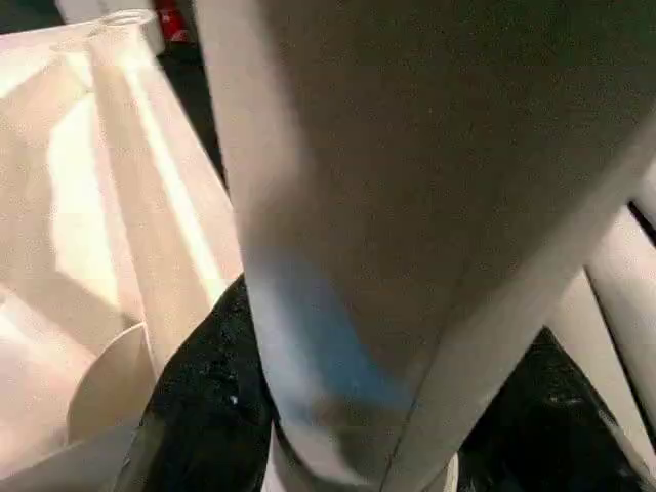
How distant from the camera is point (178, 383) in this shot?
0.221 ft

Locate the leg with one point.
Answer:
[410, 205]

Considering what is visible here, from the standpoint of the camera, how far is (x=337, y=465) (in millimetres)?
78

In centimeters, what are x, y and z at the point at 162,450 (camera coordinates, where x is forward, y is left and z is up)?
(5.9, 2.4, -2.9)

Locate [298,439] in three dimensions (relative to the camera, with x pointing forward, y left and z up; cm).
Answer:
(7.9, 0.6, -3.7)

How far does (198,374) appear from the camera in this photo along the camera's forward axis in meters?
0.068

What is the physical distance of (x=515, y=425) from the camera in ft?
0.219

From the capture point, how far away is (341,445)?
0.238 feet

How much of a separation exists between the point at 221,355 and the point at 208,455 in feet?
0.052

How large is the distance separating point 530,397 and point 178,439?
0.183ft

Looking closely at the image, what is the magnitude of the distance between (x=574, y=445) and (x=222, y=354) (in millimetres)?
57

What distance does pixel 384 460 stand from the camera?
0.240ft

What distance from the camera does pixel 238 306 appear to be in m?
0.079

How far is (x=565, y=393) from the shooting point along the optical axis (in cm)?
6.5
